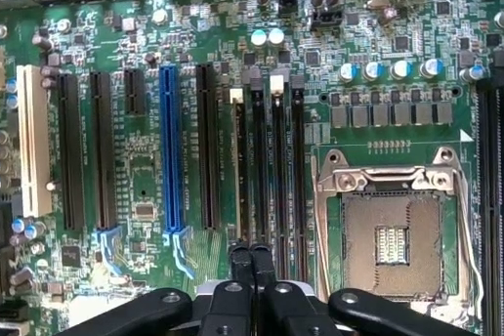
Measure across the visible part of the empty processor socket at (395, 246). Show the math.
Real size ≈ 4.8 cm
Edges: (345, 246), (441, 246)
Size in the image = 441 - 345 = 96 px
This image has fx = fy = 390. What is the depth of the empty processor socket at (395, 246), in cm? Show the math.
Distance from the camera = focal length × real size / size in the image = 390 × 4.8 / 96 = 19.5 cm
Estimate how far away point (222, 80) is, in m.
0.21
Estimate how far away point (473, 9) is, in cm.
19.4
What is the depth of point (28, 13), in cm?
22.9
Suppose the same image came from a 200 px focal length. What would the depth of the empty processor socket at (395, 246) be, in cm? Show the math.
Distance from the camera = focal length × real size / size in the image = 200 × 4.8 / 96 = 10.0 cm
